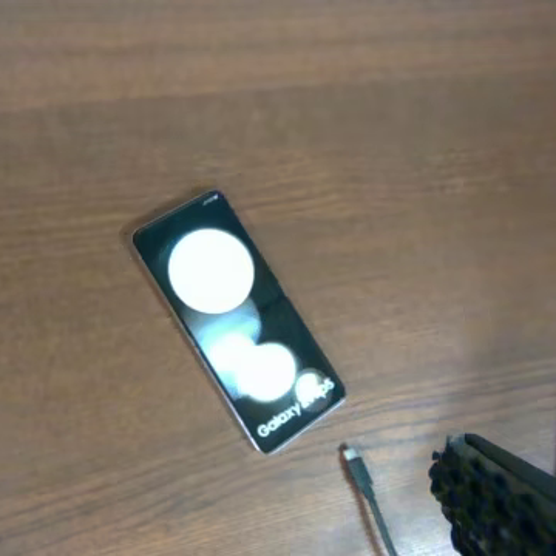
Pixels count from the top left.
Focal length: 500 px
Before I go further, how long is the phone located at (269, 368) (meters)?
0.17 m
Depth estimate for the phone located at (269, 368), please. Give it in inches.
13 in
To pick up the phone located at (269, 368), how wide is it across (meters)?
0.07 m
